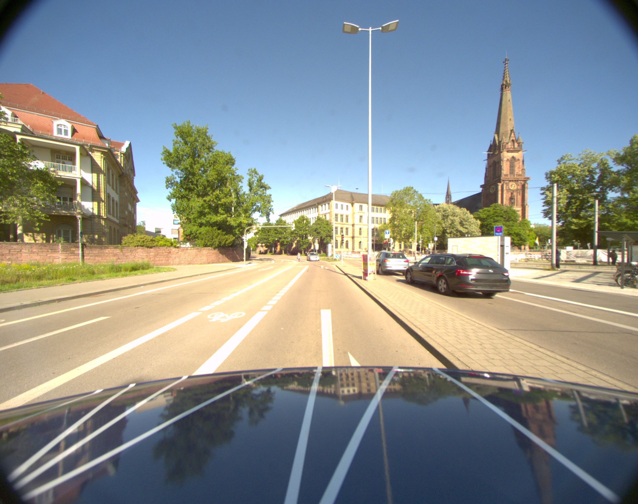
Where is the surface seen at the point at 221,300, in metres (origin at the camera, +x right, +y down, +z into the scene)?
(-3.65, 1.70, 8.29)

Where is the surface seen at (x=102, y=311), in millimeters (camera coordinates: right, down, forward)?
(-6773, 1789, 6980)

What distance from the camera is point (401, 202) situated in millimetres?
72186

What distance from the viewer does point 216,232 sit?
1236 inches

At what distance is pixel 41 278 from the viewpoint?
1134 centimetres

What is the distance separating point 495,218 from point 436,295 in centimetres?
9031

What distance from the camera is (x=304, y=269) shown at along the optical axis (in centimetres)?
2211

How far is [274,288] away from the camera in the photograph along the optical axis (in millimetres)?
10716

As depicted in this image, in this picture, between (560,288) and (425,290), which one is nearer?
(425,290)

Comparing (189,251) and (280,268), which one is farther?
(189,251)

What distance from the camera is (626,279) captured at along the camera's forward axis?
32.7ft

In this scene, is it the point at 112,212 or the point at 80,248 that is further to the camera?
the point at 112,212

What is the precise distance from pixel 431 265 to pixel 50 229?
137 ft

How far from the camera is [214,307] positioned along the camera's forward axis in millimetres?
7163

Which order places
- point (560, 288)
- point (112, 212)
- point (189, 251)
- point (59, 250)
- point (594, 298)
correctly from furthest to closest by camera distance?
1. point (112, 212)
2. point (189, 251)
3. point (59, 250)
4. point (560, 288)
5. point (594, 298)

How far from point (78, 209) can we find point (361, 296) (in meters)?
39.0

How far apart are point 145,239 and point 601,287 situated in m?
34.7

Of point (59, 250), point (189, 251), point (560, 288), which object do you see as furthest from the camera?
point (189, 251)

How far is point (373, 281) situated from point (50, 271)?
17.3 meters

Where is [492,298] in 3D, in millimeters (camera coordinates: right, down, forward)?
(5706, 1444, 7416)

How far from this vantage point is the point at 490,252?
17430 mm

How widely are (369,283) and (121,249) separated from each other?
2489cm

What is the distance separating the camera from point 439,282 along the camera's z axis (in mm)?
8041
